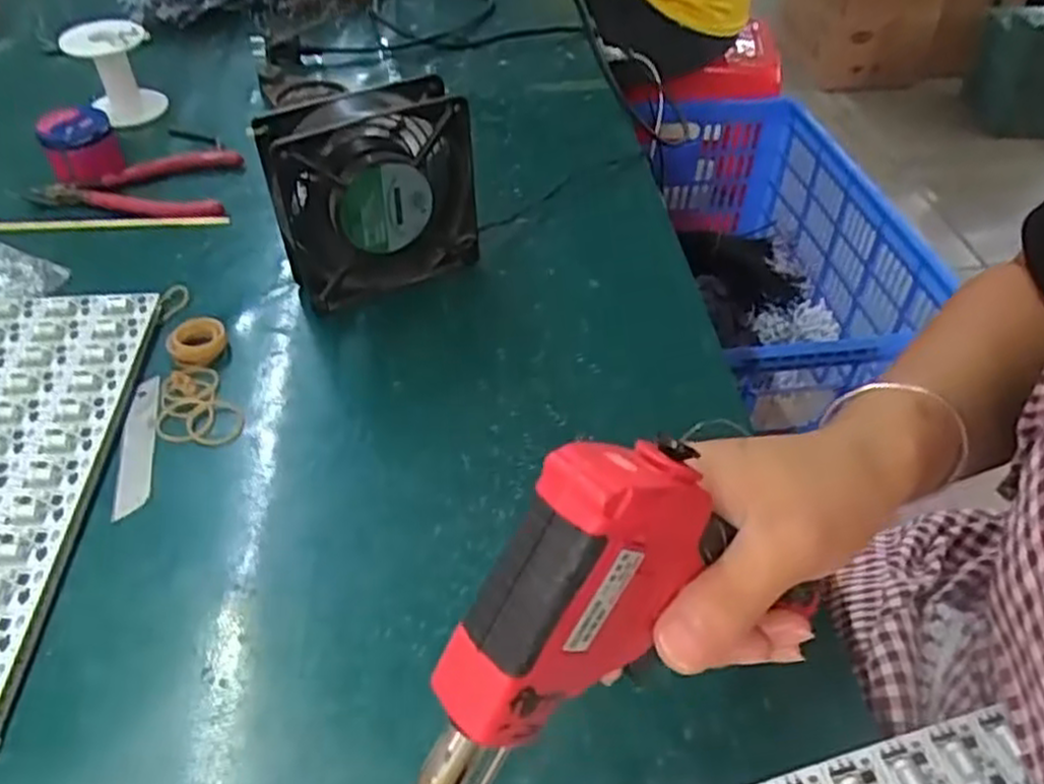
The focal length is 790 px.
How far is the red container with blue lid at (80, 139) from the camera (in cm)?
61.7
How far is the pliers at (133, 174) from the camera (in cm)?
60.5
